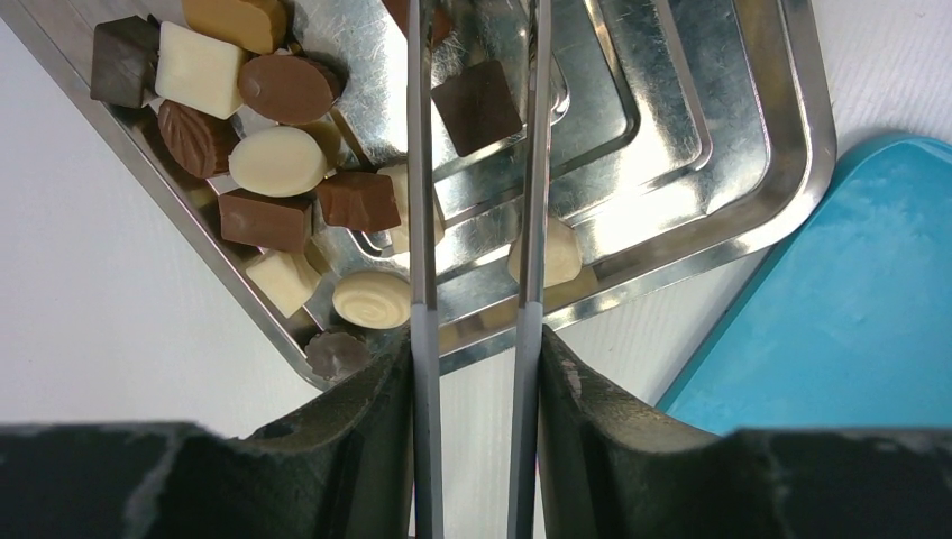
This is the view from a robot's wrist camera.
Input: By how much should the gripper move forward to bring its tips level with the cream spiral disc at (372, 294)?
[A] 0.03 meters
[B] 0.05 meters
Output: B
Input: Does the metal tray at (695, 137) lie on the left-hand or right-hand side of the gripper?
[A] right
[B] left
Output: A
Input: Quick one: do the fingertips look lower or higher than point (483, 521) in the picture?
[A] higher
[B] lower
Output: A
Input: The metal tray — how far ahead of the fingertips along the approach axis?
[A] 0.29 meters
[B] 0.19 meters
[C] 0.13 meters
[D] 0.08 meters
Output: D
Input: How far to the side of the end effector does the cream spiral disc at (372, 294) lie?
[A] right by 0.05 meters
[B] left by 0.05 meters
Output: B
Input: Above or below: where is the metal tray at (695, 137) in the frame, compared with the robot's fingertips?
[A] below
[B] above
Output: B
